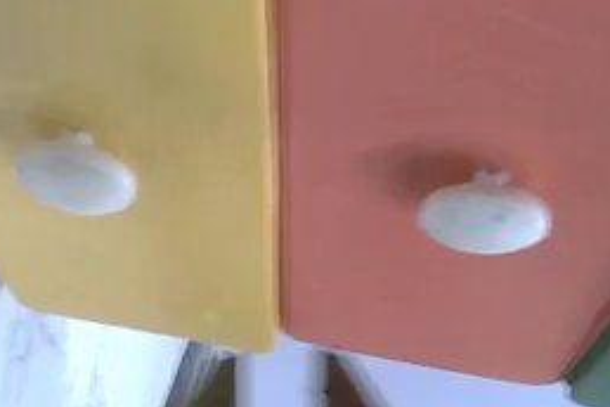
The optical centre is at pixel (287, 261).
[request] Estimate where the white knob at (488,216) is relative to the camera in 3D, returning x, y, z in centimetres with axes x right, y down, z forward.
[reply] (3.2, -0.7, 15.0)
